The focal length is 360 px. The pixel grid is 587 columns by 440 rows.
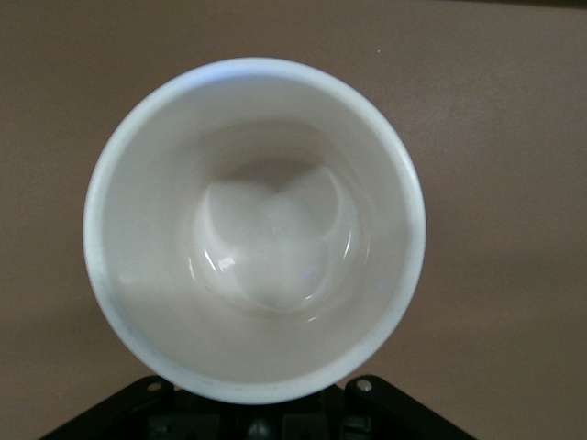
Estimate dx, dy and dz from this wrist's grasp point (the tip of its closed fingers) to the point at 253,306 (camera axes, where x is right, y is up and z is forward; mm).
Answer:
(-9, 19, 5)

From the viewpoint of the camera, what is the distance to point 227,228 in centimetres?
17.1

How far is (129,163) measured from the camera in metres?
0.104

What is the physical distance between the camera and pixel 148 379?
116 mm

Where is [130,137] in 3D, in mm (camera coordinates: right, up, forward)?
(-46, 23, 97)

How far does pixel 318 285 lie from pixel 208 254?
5.4 cm

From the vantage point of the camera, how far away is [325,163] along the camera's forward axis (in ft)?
0.527

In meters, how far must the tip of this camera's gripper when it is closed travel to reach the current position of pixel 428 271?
0.114

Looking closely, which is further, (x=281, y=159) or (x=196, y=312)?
(x=281, y=159)

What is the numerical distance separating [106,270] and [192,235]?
66 millimetres

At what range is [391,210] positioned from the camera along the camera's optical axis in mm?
115

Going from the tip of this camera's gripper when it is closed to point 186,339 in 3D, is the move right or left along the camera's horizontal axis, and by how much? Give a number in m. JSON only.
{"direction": "left", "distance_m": 0.024}

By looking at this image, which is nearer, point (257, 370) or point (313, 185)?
point (257, 370)

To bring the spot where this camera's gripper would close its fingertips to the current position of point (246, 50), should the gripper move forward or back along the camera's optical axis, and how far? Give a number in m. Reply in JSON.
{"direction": "forward", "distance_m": 0.055}

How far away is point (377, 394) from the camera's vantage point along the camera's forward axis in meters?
0.107

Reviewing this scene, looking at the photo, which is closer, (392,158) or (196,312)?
(392,158)

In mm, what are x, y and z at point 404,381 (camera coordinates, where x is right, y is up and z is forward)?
(69, -101, 222)

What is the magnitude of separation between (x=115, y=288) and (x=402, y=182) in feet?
0.283

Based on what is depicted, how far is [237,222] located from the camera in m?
0.171

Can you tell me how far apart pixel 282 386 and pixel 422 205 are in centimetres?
6.3

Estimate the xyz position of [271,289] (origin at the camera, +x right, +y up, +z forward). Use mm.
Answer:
(-12, -33, 171)

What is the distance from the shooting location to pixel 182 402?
0.107 m

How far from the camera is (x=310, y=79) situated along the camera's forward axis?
0.098 metres

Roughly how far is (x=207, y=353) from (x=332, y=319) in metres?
0.055

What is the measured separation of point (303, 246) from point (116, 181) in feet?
0.302

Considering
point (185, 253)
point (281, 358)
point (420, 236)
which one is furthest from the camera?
point (185, 253)

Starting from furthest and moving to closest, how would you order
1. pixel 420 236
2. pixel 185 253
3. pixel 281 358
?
pixel 185 253 > pixel 281 358 > pixel 420 236
